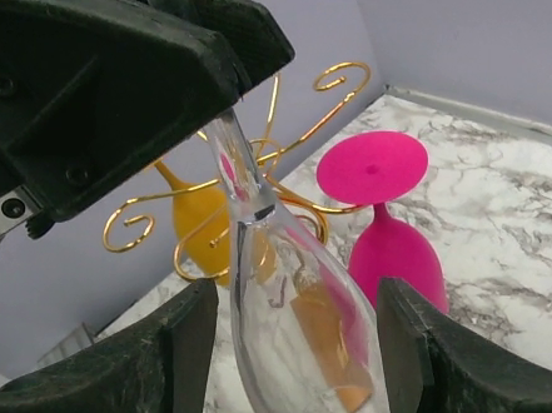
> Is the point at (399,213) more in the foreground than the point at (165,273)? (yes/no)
yes
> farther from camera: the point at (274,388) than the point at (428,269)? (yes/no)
no
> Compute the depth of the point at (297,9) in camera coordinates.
33.9 in
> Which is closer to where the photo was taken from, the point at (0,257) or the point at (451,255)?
the point at (451,255)
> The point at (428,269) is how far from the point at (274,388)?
9.8 in
